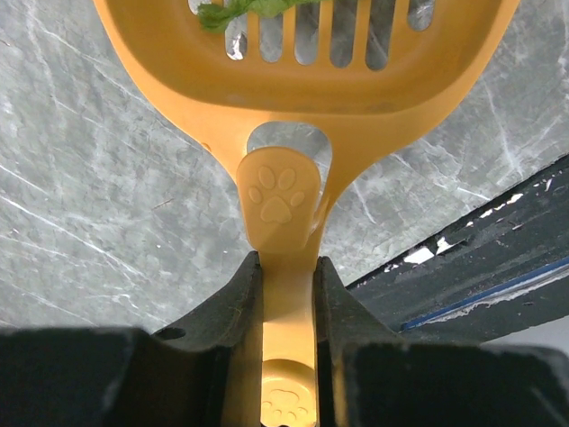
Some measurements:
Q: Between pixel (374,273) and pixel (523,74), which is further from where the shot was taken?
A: pixel (374,273)
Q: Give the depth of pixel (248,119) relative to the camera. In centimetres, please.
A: 10.4 cm
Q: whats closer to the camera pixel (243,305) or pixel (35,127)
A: pixel (243,305)
